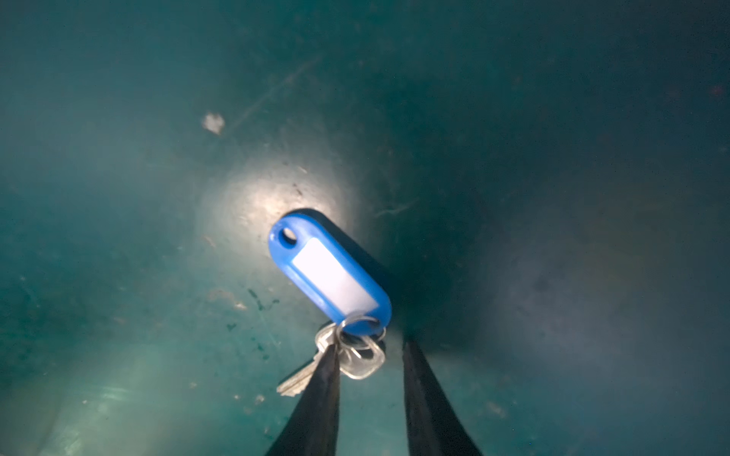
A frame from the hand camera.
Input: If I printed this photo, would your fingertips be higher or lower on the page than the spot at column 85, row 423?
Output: Higher.
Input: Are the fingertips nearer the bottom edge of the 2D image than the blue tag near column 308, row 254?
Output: Yes.
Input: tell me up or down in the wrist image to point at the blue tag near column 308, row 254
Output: Up.
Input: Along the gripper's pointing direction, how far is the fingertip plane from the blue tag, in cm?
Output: 0.6 cm.
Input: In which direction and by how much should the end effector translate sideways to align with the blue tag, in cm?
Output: 1.8 cm to the left.
